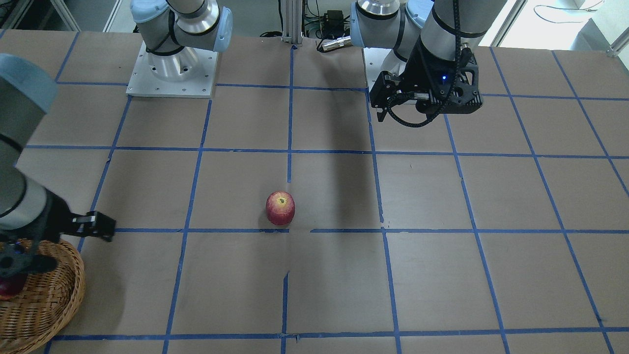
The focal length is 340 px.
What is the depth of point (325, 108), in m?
1.05
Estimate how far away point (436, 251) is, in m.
0.84
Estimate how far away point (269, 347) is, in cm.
72.0
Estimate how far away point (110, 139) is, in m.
0.96
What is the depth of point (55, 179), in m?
0.90
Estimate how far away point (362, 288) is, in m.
0.79
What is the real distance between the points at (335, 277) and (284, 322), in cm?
15.1
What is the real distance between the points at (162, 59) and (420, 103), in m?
0.85
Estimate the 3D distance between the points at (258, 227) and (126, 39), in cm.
83.6
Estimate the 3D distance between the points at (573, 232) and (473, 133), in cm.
36.8
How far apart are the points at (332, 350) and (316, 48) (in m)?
0.93
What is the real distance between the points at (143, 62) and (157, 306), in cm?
76.1
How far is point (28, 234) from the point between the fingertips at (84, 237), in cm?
17.1
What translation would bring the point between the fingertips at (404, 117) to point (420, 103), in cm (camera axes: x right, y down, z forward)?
-2.2, 1.3, -16.9
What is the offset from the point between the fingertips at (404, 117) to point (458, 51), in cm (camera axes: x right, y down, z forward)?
2.1, -4.9, -18.5
